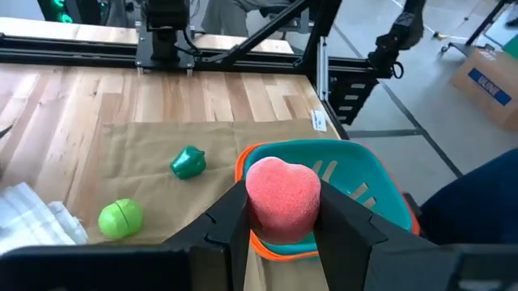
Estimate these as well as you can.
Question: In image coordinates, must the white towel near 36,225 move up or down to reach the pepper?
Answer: up

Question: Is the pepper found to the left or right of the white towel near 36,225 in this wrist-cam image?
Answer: right

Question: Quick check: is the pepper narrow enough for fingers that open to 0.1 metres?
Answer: yes

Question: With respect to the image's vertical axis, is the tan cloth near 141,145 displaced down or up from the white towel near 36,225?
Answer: up

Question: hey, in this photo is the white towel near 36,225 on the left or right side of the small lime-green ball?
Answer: left

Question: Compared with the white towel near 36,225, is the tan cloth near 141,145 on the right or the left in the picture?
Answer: right

